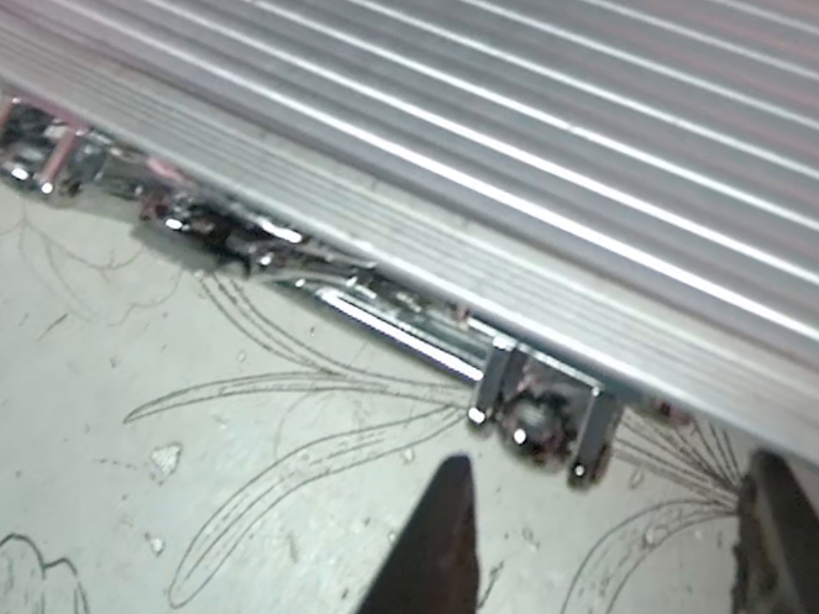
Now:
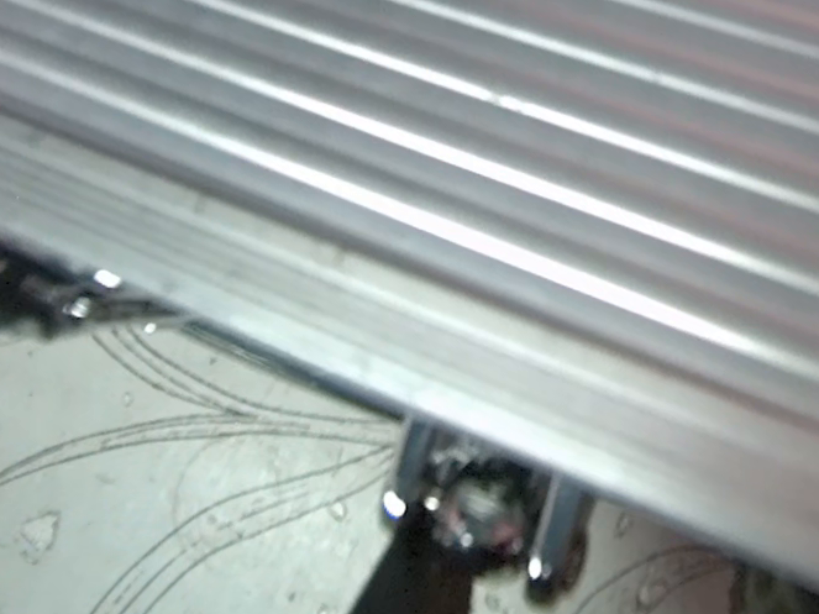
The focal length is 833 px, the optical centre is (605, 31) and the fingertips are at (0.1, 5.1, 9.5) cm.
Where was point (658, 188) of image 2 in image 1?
[674, 193]
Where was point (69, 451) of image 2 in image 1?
[193, 395]
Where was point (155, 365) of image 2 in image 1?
[265, 329]
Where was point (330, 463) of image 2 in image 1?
[403, 417]
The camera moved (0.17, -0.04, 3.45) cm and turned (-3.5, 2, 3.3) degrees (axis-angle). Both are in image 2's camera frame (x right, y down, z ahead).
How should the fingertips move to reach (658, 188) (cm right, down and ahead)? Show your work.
In image 1: (674, 193)
Lens distortion: small, but non-square pixels can throw off triangulation
Depth by eye ≈ 6.1 cm
Right of the camera = (x - centre x) × depth / focal length = (658 - 605) × 6.1 / 833 = 0.4 cm
Down from the camera = (y - centre y) × depth / focal length = (188 - 31) × 6.1 / 833 = 1.1 cm
From the fingertips = (right, down, depth) - fingertips = (0.4, 1.1, 6.1) - (0.1, 5.1, 9.5) = (0.3, -4.0, -3.4) cm
If I closed now, would that point be between the fingertips? no
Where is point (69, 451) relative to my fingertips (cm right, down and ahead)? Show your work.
In image 1: (193, 395)
Lens distortion: small
Without the rotation = (193, 395) rotated by (3.5, -2, -3.3) degrees = (187, 365)
Parallax in x = 187 - 69 = 118 px
Pixels from centre = 187 - 605 = -418 px
Depth = (focal length × move right - pixels from centre × move ahead) / parallax = (833 × 0.17 - (-418) × 3.45) / 118 = (141.61 - (-1442.1)) / 118 = 1583.71 / 118 = 13.4 cm
Right of the camera ≈ -8.6 cm
Down from the camera ≈ 6.3 cm
From the fingertips = (right, down, depth) - fingertips = (-8.6, 6.3, 13.4) - (0.1, 5.1, 9.5) = (-8.7, 1.2, 3.9) cm
If I closed now, would that point be between the fingertips? no
